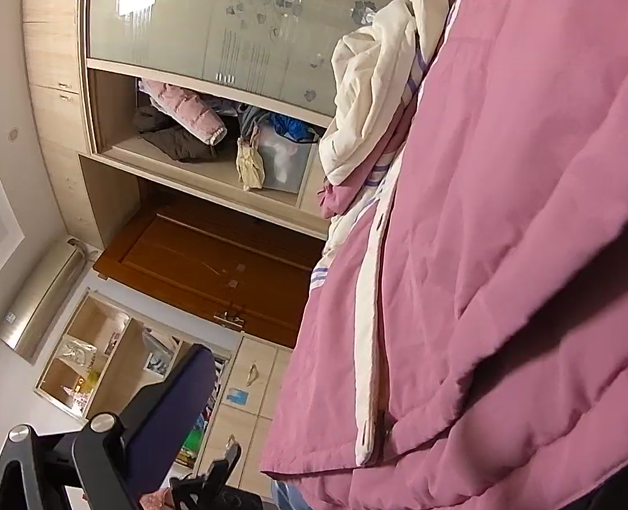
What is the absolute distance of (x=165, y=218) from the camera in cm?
252.2

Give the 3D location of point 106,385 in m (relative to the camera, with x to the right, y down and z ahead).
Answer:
(-1.317, 0.800, 1.858)

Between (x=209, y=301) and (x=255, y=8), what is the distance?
5.518 feet

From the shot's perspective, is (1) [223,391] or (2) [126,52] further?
(1) [223,391]

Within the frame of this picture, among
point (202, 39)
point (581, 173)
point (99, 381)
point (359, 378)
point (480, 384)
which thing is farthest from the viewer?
point (99, 381)

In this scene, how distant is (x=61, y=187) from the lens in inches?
75.71

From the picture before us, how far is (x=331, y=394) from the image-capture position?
23.9 centimetres

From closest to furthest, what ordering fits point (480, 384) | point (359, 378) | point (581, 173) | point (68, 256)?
1. point (581, 173)
2. point (480, 384)
3. point (359, 378)
4. point (68, 256)

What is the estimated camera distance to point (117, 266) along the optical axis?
218.8 cm

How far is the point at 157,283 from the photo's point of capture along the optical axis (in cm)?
218.1

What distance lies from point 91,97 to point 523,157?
1.955 meters

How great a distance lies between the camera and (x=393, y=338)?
0.583 feet

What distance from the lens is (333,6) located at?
949 millimetres

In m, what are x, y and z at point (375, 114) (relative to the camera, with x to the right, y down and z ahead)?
(0.058, -0.139, 0.333)

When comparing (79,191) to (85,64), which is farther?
(79,191)

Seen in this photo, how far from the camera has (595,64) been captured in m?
0.046

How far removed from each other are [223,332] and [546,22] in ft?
7.287

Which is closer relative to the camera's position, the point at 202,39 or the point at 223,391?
the point at 202,39

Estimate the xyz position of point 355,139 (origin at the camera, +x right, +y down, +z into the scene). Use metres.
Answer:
(0.041, -0.119, 0.357)

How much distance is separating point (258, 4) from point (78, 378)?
2.288 m

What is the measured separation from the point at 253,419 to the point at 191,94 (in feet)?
4.951

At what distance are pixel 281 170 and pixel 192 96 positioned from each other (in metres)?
0.534

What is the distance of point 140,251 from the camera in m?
2.289
